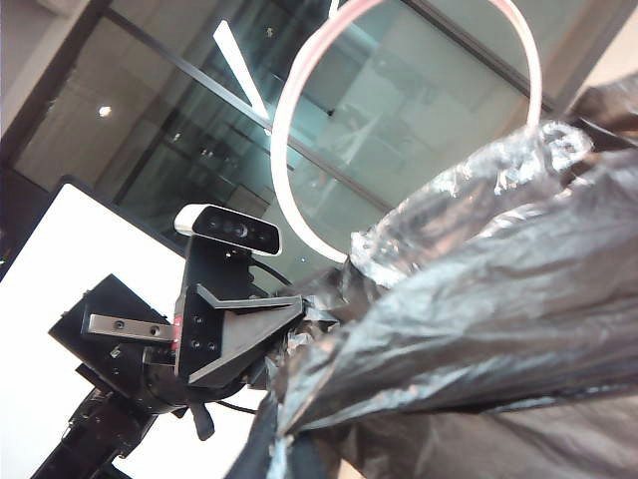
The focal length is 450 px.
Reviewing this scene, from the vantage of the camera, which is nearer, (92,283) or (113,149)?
(92,283)

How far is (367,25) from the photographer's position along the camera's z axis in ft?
9.207

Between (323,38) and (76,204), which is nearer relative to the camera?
(323,38)

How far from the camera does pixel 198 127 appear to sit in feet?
10.701

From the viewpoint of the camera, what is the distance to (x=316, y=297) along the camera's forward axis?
245mm

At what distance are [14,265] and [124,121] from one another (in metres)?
2.485

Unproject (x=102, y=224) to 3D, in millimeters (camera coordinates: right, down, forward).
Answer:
(-496, -31, 1016)

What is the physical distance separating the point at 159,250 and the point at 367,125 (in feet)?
6.716

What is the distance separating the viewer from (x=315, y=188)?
9.367 feet

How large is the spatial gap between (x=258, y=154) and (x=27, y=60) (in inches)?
56.58

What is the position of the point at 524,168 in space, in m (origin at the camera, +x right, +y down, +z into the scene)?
(0.094, -0.033, 0.213)

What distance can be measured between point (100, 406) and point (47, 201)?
2.731 feet

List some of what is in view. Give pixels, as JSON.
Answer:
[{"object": "hoop", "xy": [299, 100]}]

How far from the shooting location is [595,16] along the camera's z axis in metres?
2.698

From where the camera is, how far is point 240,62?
10.370 feet

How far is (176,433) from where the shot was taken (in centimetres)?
107.8

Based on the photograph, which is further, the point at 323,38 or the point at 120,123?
the point at 120,123

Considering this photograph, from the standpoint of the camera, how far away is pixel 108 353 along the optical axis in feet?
1.051
